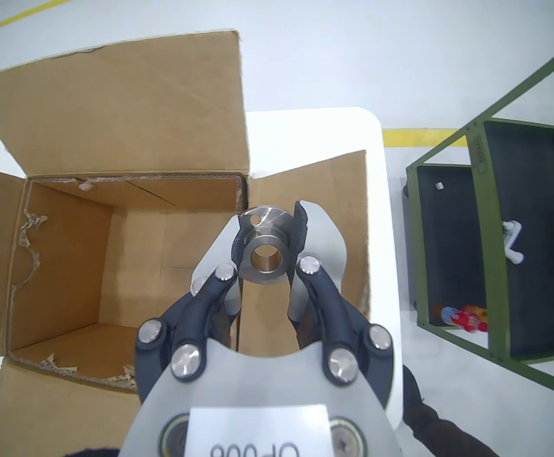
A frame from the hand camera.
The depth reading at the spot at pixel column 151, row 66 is 170 millimetres.
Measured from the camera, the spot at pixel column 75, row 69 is 174 millimetres away.
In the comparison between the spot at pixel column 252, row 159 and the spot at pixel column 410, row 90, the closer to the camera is the spot at pixel column 252, row 159.
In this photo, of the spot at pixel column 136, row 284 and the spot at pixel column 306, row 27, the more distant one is the spot at pixel column 306, row 27.
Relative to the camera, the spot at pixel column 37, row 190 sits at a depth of 269 millimetres.
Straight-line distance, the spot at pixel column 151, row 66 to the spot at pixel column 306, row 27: 1466 millimetres.
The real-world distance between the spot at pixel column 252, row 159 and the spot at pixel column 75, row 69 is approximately 268 millimetres.
